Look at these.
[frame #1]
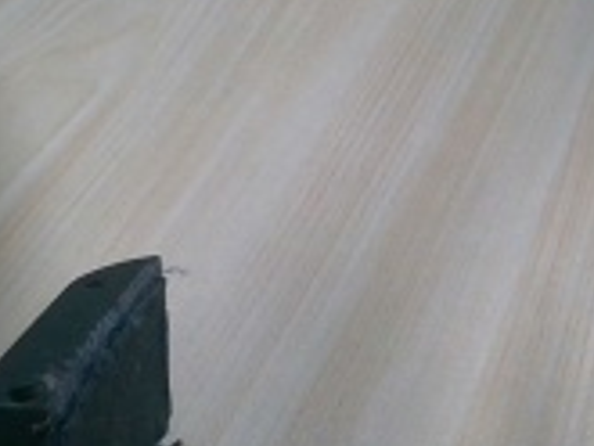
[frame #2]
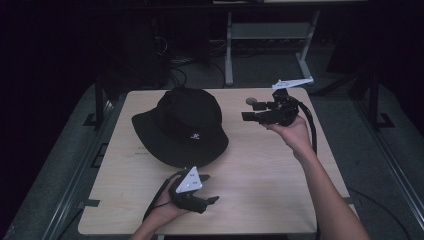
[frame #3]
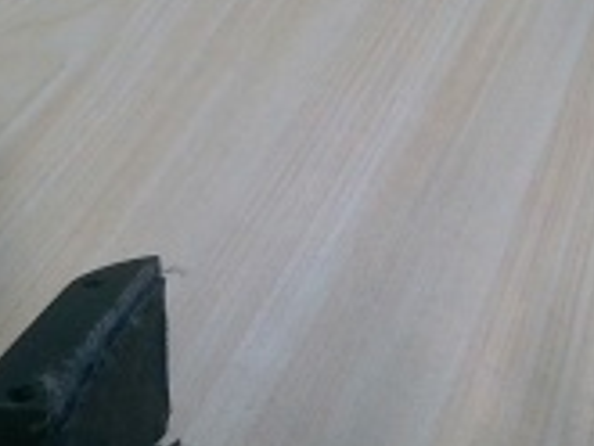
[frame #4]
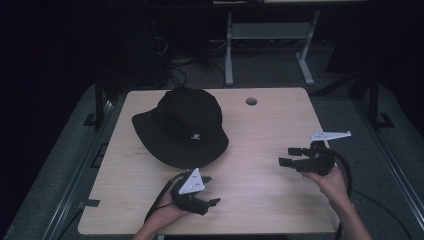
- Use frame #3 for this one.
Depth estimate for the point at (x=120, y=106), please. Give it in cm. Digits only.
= 20.1
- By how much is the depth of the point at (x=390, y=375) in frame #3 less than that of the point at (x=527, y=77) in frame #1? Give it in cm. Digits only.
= 6.0
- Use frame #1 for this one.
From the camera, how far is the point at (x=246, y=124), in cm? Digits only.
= 20.6
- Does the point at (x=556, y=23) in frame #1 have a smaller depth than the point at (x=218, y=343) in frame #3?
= No.
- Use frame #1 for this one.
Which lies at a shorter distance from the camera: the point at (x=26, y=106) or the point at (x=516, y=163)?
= point at (x=516, y=163)
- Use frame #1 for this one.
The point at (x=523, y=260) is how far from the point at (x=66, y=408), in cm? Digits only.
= 12.0
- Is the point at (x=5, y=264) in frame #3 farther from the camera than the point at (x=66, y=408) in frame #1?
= Yes.
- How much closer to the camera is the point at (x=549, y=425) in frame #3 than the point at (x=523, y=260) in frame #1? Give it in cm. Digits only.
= 3.2
